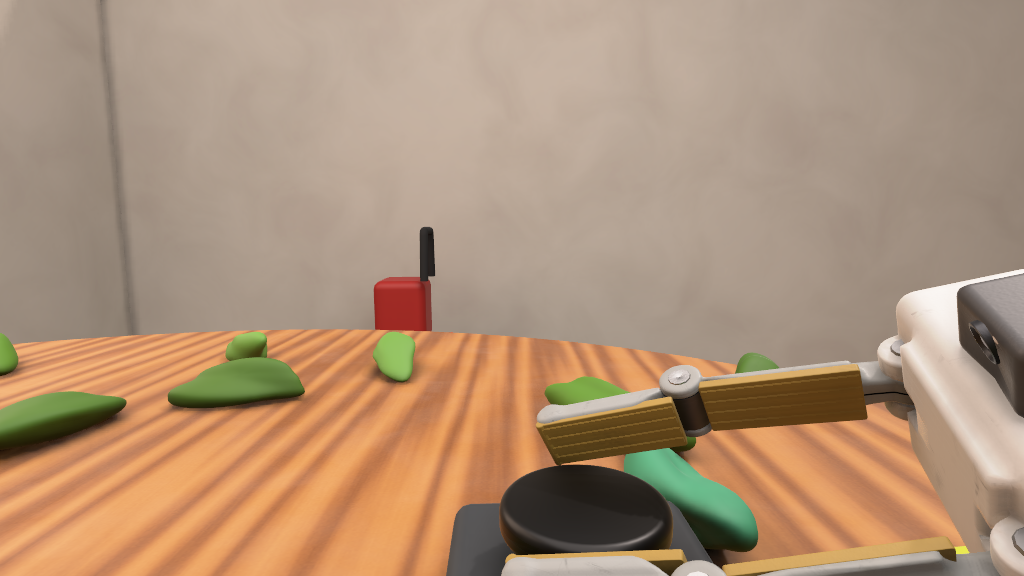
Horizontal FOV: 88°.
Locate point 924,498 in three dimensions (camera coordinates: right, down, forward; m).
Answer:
(0.267, 0.136, 0.343)

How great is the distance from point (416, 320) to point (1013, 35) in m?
2.87

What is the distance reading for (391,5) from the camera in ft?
7.40

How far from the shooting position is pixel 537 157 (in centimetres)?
234.5

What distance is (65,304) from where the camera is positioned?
2.02 m

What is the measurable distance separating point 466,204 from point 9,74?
5.405 ft

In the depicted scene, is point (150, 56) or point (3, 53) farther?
point (150, 56)

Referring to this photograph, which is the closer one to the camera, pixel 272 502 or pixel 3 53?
pixel 272 502

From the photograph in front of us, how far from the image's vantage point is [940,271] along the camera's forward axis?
2454 millimetres

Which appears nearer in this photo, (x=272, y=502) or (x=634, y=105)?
(x=272, y=502)

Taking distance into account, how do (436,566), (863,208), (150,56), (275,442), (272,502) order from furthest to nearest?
(863,208), (150,56), (275,442), (272,502), (436,566)

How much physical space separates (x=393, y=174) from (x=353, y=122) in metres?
0.28

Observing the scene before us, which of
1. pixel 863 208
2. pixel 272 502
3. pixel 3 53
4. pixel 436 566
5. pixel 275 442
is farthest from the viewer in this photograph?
pixel 863 208

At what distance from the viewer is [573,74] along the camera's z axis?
2.31 meters

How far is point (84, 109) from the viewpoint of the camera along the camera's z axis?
2130 millimetres

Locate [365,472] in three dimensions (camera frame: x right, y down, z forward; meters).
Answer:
(-0.107, 0.135, 0.387)

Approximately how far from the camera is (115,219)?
7.531ft

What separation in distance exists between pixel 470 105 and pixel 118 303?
1.76 metres

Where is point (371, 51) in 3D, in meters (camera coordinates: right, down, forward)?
(-0.604, -1.016, 2.274)

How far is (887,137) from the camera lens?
237.5 cm

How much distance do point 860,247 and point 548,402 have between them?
8.120 ft

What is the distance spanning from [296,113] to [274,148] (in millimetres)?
180

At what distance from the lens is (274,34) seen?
2256 mm
